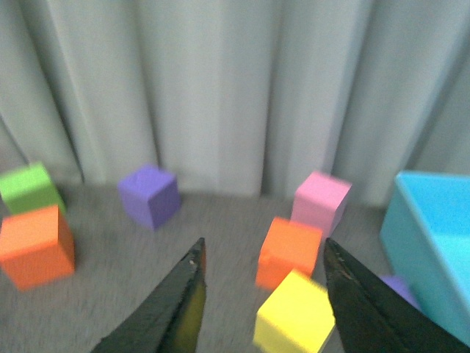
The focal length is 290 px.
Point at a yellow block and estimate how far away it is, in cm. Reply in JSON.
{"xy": [294, 318], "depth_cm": 25.2}
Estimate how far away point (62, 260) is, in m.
0.336
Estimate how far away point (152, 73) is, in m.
0.394
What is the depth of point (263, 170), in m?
0.474
